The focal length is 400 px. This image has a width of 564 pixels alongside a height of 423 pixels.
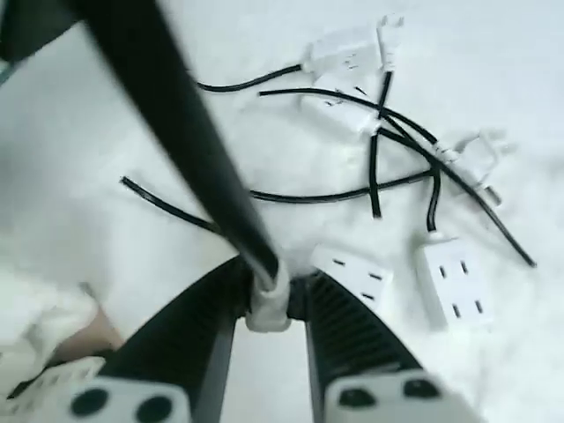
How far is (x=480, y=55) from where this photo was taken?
31.2 centimetres

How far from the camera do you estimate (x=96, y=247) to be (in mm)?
278

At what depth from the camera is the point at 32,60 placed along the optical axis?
1.202 ft

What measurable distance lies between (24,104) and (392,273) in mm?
328

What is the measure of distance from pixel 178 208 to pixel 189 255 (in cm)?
3.6

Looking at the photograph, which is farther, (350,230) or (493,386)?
(350,230)

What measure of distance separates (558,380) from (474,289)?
0.206ft

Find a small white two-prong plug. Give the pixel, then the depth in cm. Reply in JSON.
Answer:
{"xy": [265, 310], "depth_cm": 12.3}

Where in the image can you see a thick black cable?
(177, 115)

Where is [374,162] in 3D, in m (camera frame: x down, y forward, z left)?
(-0.030, 0.279, -0.068)

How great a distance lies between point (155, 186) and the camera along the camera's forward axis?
29.2cm

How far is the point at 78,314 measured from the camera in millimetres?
237

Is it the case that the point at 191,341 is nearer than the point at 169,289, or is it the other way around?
the point at 191,341

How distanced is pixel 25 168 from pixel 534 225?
0.363 meters

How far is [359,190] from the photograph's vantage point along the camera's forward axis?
27.2 cm

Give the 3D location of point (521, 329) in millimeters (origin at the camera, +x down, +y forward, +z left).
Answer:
(69, 226, -137)

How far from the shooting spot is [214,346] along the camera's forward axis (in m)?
0.092

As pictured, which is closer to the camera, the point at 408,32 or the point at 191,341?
the point at 191,341

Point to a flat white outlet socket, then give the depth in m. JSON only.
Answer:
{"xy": [357, 272], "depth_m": 0.249}

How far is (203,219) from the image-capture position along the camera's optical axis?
27.6cm
